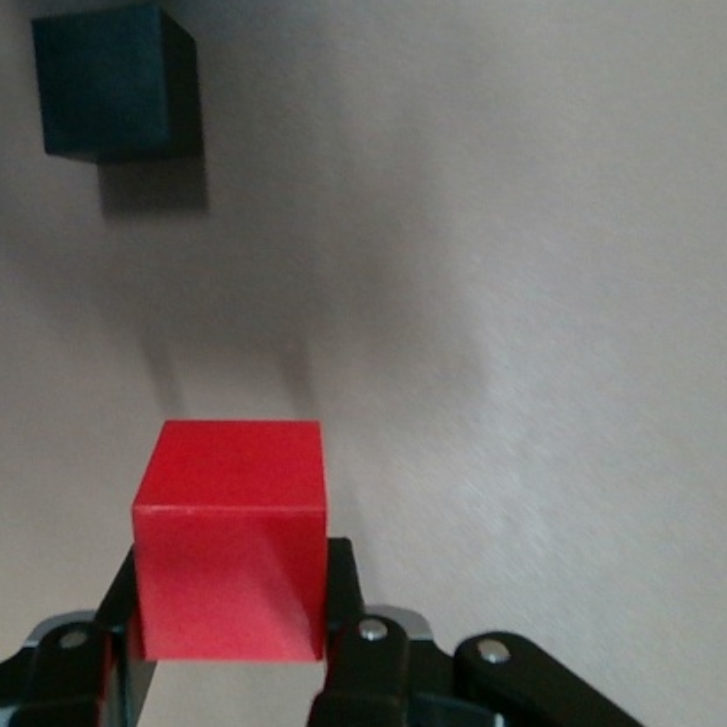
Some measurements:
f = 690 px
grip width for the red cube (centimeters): 3.4
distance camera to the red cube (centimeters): 12.1
